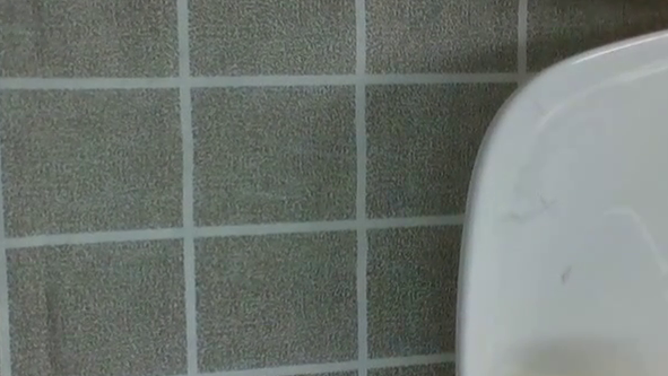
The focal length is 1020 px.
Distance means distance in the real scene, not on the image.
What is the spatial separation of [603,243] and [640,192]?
1.8cm

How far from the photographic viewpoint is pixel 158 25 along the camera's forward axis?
261 mm

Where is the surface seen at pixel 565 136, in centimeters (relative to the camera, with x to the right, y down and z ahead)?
(6.2, -1.4, 28.0)

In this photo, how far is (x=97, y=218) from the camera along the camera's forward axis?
0.259 m

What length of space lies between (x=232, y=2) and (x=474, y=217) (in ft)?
0.275

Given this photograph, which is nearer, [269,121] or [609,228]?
[269,121]

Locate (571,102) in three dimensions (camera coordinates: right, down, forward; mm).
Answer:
(62, -22, 274)

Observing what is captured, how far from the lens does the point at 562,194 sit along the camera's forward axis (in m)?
0.287

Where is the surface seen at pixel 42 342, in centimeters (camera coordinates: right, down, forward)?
(-7.5, 4.0, 25.7)

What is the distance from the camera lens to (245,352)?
0.897 ft

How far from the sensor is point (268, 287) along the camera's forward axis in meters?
0.274

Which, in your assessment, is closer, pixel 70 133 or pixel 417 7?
pixel 70 133

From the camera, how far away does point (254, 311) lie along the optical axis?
0.273 meters

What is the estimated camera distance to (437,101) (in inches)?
11.27

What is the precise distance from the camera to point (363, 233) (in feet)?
0.924

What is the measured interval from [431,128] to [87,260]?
0.330ft

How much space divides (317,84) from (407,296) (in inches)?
2.54

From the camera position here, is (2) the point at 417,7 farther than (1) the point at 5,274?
Yes

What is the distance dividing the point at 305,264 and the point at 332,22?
2.59 inches

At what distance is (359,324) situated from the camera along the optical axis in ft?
0.928

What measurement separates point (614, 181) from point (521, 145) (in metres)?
0.040
